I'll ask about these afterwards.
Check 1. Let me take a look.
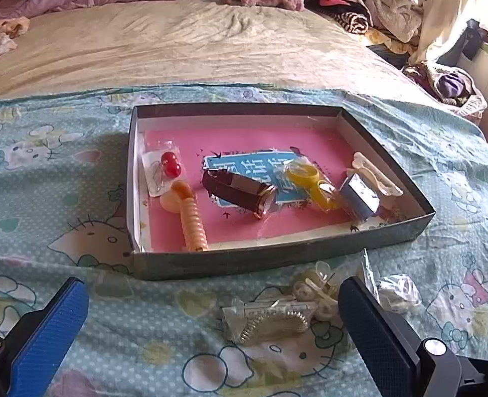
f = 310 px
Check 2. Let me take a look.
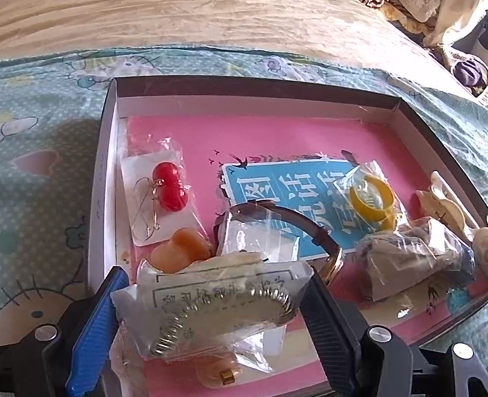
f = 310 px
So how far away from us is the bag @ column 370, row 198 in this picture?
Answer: ~0.212 m
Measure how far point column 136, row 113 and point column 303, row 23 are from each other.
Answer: ~0.479 m
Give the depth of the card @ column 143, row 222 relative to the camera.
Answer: ~0.171 m
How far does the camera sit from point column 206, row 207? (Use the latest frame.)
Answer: ~0.195 m
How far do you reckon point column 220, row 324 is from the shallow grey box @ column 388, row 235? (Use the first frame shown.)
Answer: ~0.177 m
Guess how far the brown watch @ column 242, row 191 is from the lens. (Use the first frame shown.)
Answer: ~0.272 m
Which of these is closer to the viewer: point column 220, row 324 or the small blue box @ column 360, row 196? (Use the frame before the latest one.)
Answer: Point column 220, row 324
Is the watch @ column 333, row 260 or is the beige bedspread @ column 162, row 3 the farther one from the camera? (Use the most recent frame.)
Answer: The beige bedspread
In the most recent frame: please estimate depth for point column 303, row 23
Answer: ~0.552 m
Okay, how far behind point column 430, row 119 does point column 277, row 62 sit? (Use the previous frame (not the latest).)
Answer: ~0.096 m
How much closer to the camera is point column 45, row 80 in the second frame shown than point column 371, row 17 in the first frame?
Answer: 1.237 m
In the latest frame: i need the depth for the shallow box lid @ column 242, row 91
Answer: ~0.253 m
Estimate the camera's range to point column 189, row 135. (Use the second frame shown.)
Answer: ~0.235 m
